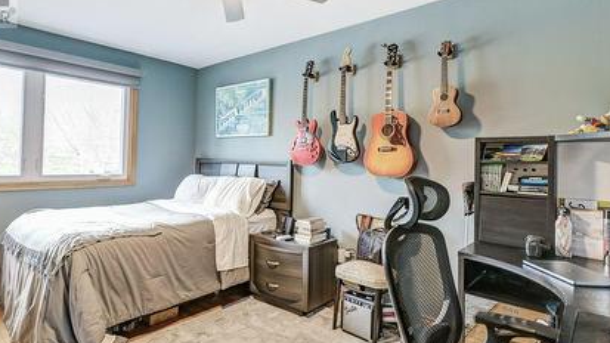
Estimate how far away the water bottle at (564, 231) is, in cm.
180.7
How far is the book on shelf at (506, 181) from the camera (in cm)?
208.8
